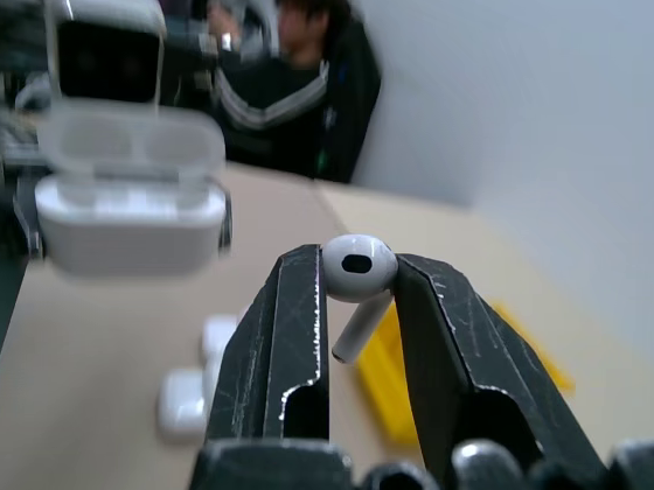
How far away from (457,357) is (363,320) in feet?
0.158

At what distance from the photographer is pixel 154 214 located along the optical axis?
0.439 ft

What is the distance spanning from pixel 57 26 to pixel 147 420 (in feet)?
0.806

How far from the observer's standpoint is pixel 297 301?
0.234 feet

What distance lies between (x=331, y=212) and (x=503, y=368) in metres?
0.677

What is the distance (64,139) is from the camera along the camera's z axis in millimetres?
131

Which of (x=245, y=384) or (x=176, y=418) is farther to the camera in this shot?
(x=176, y=418)

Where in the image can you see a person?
(292, 81)

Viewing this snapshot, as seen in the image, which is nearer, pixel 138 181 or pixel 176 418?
pixel 138 181

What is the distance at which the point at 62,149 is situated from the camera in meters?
0.130

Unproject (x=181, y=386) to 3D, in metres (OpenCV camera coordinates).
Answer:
(-0.100, 0.098, 0.318)

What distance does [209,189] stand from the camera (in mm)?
145

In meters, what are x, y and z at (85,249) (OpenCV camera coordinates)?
(-0.070, 0.001, 0.132)

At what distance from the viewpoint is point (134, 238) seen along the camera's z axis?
13.5cm

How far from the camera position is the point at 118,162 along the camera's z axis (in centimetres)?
13.5

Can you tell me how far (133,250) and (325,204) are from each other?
62.5cm

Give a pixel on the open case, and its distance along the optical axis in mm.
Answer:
(129,197), 133 mm

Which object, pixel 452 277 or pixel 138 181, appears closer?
pixel 452 277

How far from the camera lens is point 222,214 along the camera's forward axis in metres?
0.144
